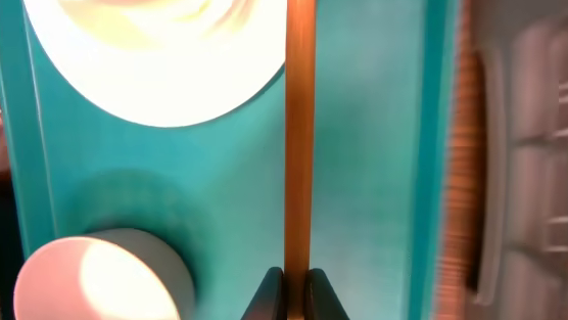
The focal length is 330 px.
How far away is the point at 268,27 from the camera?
208mm

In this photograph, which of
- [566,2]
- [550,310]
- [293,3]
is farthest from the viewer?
[550,310]

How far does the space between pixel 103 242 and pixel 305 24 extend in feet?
0.658

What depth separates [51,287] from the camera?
0.790 ft

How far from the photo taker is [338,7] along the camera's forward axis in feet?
0.674

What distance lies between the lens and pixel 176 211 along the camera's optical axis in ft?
0.810

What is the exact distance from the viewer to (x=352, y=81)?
211 mm

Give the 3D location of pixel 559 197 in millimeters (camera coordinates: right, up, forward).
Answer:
(174, -24, 201)

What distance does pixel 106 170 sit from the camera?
25.1 centimetres

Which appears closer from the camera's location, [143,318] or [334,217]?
[334,217]

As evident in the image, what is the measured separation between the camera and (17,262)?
27.8cm

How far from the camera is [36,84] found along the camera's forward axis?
24.9cm

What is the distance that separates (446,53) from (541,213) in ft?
0.389

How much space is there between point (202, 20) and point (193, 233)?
148 millimetres

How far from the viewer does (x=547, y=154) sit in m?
0.198

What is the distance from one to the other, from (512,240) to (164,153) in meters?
0.244

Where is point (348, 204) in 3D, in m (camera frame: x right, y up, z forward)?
(0.045, -0.031, 0.225)

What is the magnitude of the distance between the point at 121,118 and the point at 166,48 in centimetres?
5.5

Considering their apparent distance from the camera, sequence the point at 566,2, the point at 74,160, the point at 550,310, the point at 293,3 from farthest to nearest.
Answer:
the point at 74,160
the point at 550,310
the point at 566,2
the point at 293,3

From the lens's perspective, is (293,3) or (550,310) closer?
(293,3)

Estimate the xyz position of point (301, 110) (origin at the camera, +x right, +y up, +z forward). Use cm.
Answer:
(0.5, 1.3, 8.6)

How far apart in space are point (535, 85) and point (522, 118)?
2.0 cm

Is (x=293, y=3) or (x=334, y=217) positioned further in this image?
(x=334, y=217)
